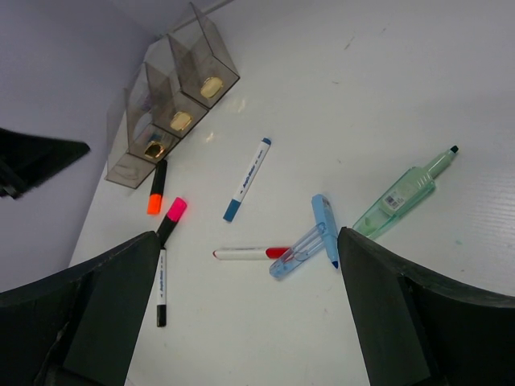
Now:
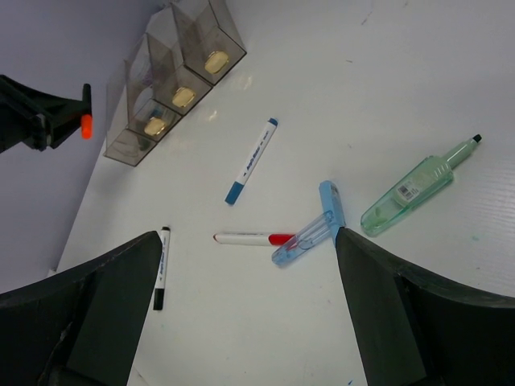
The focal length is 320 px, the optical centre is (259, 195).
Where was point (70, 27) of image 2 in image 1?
[72, 59]
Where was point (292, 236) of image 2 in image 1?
[288, 249]
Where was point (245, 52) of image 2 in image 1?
[238, 77]
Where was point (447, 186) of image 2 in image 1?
[430, 194]
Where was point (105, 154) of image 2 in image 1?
[106, 178]
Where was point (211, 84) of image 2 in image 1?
[207, 108]
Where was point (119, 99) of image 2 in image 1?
[119, 125]
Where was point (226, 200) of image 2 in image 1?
[224, 217]
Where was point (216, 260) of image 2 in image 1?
[216, 276]
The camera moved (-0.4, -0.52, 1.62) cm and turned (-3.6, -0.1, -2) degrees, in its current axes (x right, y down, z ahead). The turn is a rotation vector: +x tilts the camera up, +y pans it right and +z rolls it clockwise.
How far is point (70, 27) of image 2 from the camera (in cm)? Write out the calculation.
In image 1: (72, 59)
Lens distortion: small
Without the rotation = (72, 59) rotated by (3.6, 0.1, 2) degrees = (72, 28)
Disparity in x = 72 - 70 = 2 px, too small to triangulate
Estimated depth ≈ 71.0 cm
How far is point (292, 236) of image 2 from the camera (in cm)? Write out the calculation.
In image 1: (288, 249)
Lens distortion: small
Without the rotation = (288, 249) rotated by (3.6, 0.1, 2) degrees = (287, 229)
Disparity in y = 229 - 236 = -7 px, too small to triangulate
Estimated depth ≈ 32.0 cm
